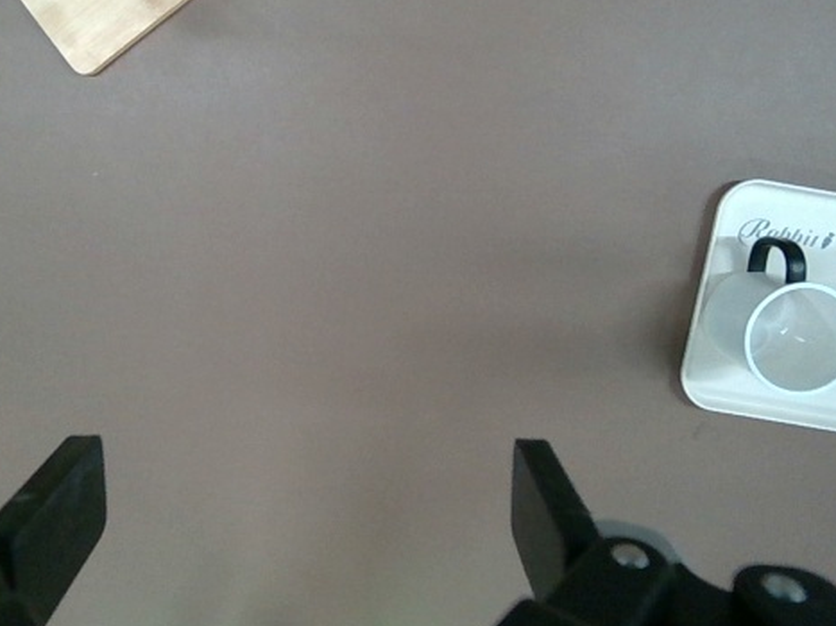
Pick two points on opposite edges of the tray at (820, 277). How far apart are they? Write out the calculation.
Actual size ≈ 22.3 cm
Opposite edges: (796, 424), (835, 193)
Apparent size = √((835 - 796)² + (424 - 193)²) = 234 px
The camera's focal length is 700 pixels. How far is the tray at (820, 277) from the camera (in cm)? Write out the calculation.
Distance from the camera = focal length · actual size / apparent size = 700 · 22.3 / 234 = 66.7 cm
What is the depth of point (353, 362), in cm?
66.3
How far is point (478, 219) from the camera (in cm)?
64.8
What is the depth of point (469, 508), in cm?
67.5
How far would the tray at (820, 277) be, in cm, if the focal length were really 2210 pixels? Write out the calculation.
Distance from the camera = focal length · actual size / apparent size = 2210 · 22.3 / 234 = 210.6 cm
